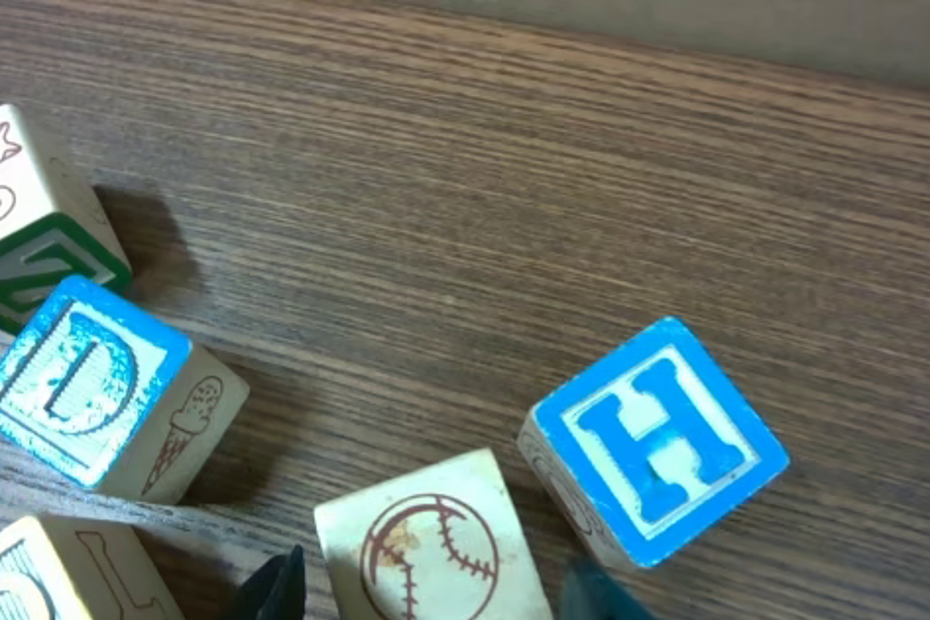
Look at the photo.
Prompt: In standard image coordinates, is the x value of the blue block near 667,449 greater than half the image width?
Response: yes

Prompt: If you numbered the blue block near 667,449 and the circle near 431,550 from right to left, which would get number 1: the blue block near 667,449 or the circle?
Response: the blue block

